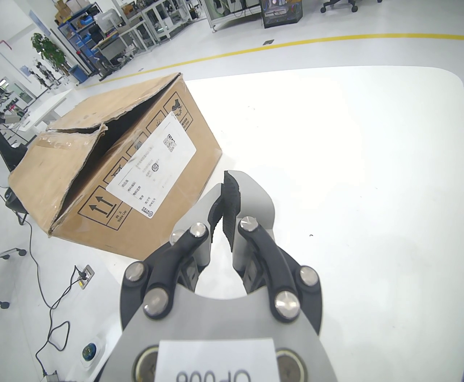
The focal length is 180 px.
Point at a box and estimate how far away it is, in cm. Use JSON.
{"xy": [63, 177], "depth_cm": 17.0}
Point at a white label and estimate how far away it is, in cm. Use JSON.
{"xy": [145, 179], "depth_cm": 21.6}
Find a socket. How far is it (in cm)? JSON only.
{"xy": [87, 270], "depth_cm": 110.4}
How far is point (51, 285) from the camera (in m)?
1.141
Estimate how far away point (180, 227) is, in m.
0.090
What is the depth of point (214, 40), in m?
2.655
